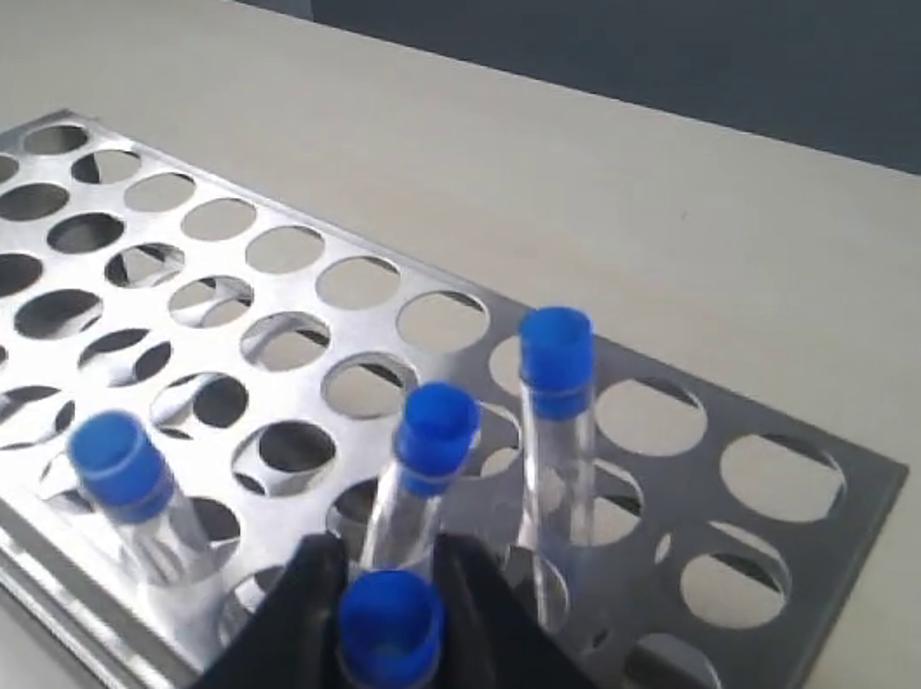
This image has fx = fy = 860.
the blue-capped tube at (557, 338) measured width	11 mm
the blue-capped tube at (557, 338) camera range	133 mm
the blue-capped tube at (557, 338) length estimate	51 mm
